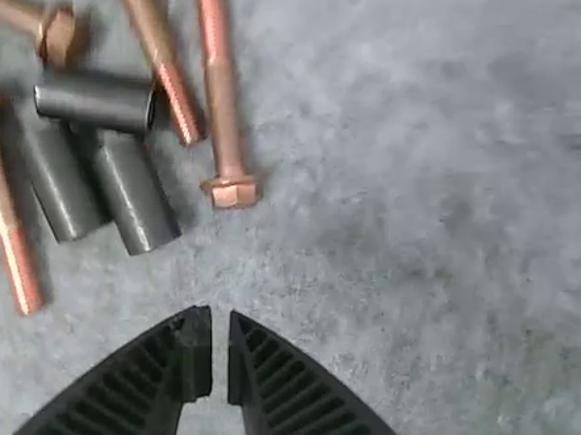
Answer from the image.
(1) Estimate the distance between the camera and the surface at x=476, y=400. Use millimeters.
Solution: Around 214 mm.
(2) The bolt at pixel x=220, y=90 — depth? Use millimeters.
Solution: Around 190 mm.
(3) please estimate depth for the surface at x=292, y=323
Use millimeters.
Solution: Around 203 mm.
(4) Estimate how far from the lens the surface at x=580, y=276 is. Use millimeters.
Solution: Around 220 mm.
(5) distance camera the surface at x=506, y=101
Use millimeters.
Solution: Around 215 mm.
